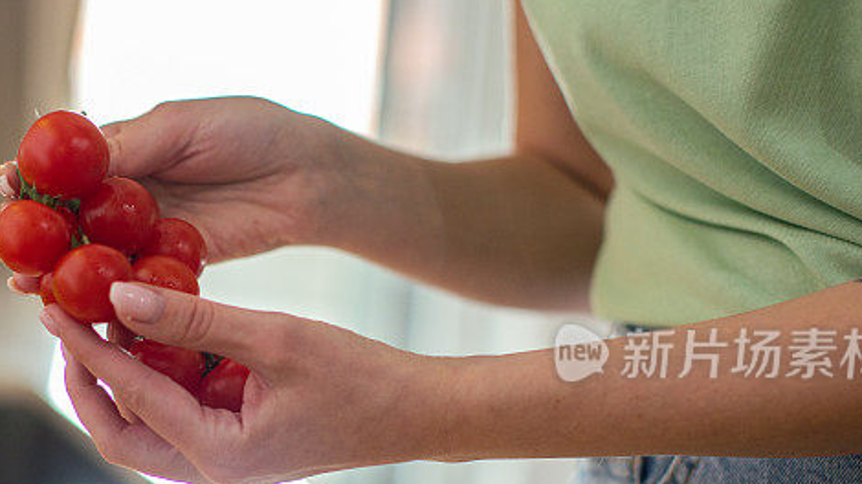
Q1. If you measured straight from the bunch of cherry tomatoes located at (103, 244) to the cherry tomato located at (63, 154) with a ruler, what would you get, in centimetres?
A1. 4.5

Q2. What's the range from the camera to the bunch of cherry tomatoes located at (103, 244), in centimetres?
A2. 96.2

Q3. Along the viewing direction, how far away is the spot at (707, 43), in centimetres?
A3. 98.1

Q4. How much distance separates the camera from the cherry tomato located at (63, 154), in centimetres?
A4. 94.2

Q5. Find the distance between the spot at (763, 404) and the camera. Answer in centimetres.
A5. 86.4

Q6. Please compute the straight-line distance between the spot at (250, 450) and the spot at (763, 404). Answer in centimetres.
A6. 20.2

Q7. the spot at (250, 450) vs the spot at (562, 145), which is further away
A7. spot at (562, 145)

